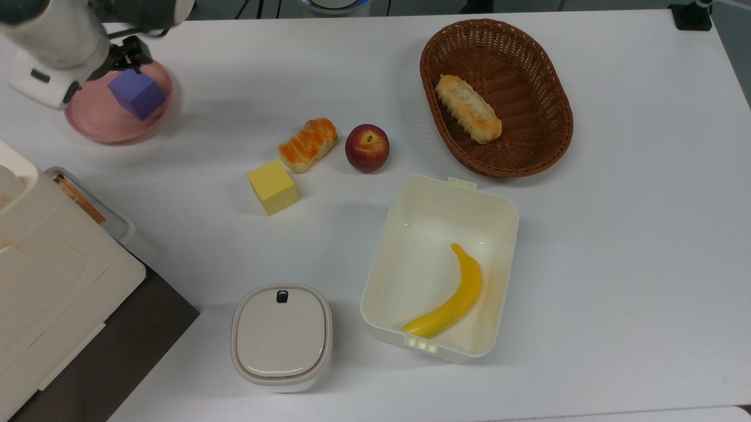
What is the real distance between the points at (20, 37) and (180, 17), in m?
0.156
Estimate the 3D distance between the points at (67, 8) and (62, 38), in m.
0.035
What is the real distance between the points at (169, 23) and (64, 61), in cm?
13.2
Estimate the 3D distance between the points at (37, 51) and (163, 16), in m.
0.133
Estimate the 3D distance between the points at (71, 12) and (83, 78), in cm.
13.6
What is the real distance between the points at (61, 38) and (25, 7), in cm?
5.3
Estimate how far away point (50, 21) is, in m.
0.508
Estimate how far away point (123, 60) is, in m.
0.766
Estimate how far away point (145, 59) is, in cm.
77.0
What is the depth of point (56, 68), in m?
0.614
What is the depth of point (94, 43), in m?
0.612
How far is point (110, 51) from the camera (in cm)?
69.5
